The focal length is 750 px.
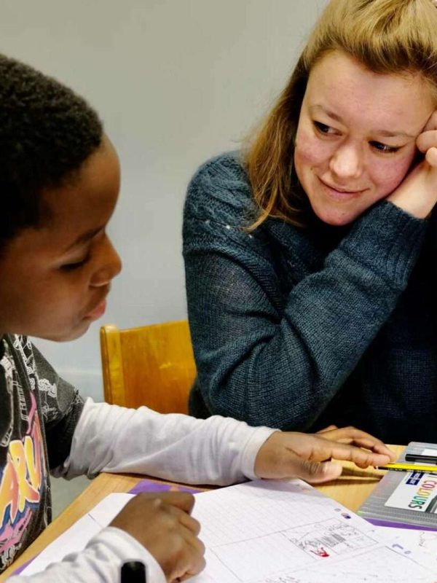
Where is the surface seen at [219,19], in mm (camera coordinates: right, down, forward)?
(3, -808, 2221)

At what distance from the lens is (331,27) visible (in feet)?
3.51

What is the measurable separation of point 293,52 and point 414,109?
1.24 metres

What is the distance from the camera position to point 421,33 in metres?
1.03

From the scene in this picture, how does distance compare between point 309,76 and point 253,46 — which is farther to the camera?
point 253,46

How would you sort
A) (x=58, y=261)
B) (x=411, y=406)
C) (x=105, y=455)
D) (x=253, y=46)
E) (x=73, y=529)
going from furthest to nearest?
(x=253, y=46) → (x=411, y=406) → (x=105, y=455) → (x=73, y=529) → (x=58, y=261)

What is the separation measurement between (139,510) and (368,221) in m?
0.60

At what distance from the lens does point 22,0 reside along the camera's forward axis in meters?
2.37

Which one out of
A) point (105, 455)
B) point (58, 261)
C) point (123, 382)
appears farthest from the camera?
point (123, 382)

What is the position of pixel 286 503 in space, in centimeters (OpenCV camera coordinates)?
(8, 24, 86)

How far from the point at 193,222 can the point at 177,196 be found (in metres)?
1.24

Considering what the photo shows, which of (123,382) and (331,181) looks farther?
(123,382)

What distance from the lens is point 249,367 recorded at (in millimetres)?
1079

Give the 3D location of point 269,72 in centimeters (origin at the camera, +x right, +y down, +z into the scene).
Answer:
(15, -65, 223)

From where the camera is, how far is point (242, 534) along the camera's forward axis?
792mm

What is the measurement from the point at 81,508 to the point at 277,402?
32 centimetres

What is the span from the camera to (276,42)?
2.20 metres

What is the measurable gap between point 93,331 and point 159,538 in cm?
192

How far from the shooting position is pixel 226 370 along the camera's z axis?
1080 mm

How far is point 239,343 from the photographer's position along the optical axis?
42.8 inches

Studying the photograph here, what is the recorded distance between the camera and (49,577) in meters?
0.62

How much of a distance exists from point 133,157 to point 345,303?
146cm
